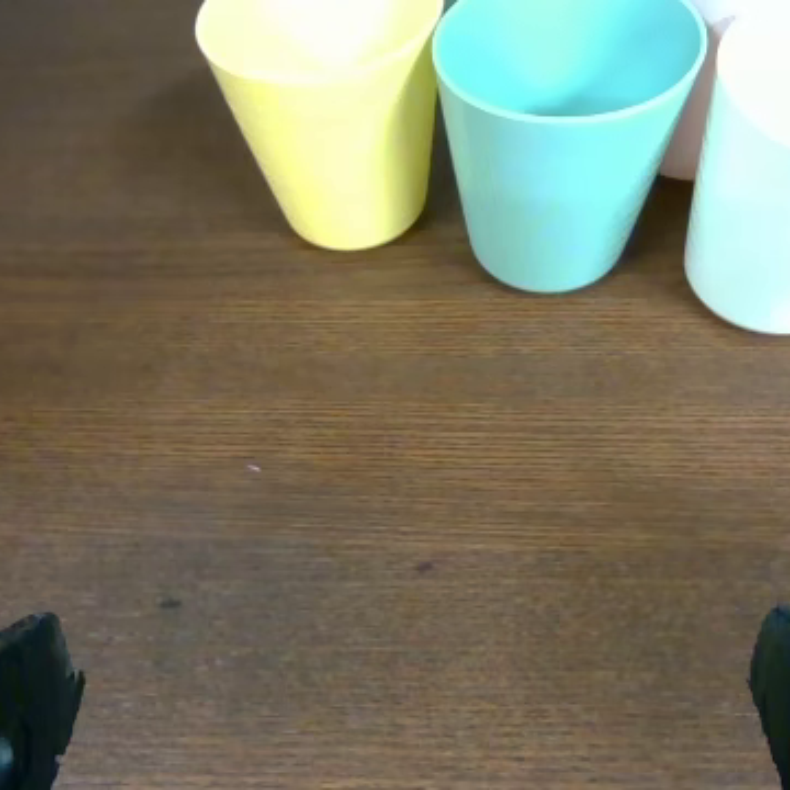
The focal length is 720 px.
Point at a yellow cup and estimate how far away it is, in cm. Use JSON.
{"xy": [358, 163], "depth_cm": 23.6}
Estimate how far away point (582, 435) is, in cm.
23.1
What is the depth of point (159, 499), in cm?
23.1
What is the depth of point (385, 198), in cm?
25.5
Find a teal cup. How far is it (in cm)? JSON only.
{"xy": [567, 73], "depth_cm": 24.6}
